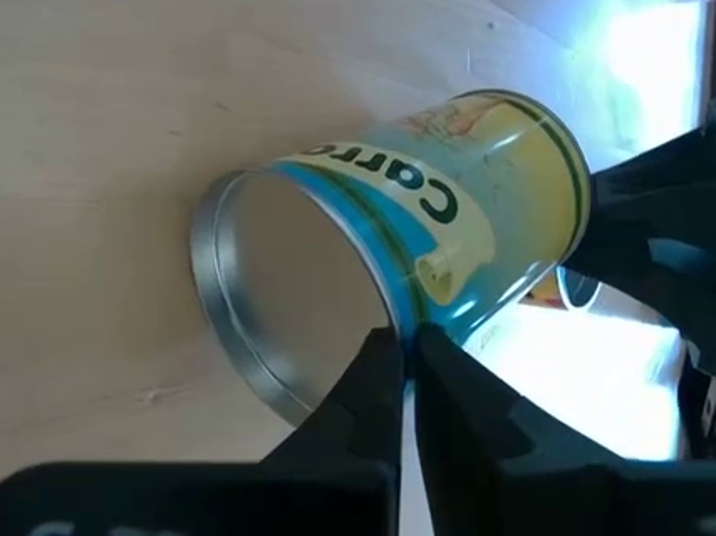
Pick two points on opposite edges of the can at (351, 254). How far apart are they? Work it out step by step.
True span ≈ 11.4 cm
Endpoints: (212, 323), (577, 144)
Span in pixels = sqrt((577 - 212)^2 + (323 - 144)^2) = 407 px
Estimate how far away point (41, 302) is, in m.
0.12
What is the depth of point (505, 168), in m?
0.14
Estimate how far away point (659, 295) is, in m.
0.17
